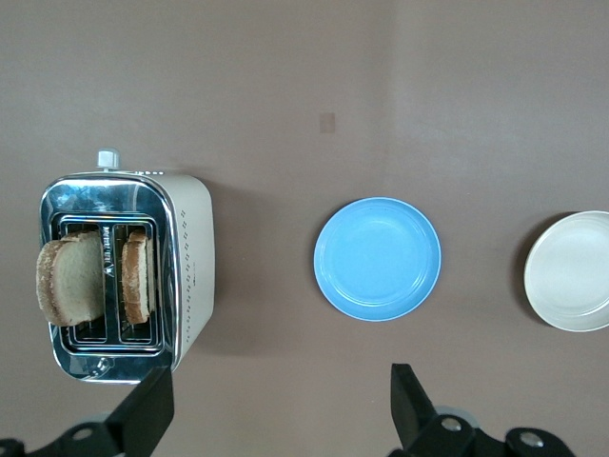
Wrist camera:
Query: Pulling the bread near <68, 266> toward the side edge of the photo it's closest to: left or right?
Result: left
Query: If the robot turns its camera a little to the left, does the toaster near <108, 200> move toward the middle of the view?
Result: yes
